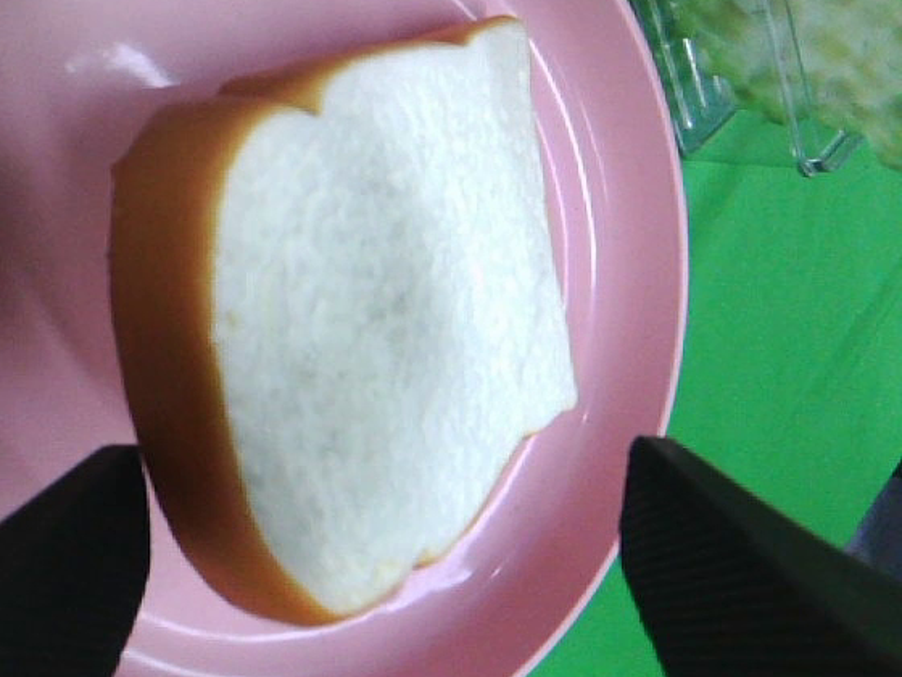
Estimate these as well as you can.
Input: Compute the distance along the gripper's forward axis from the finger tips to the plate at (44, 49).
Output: 4.8 cm from the fingertips.
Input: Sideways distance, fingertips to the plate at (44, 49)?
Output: About 6.0 cm to the left.
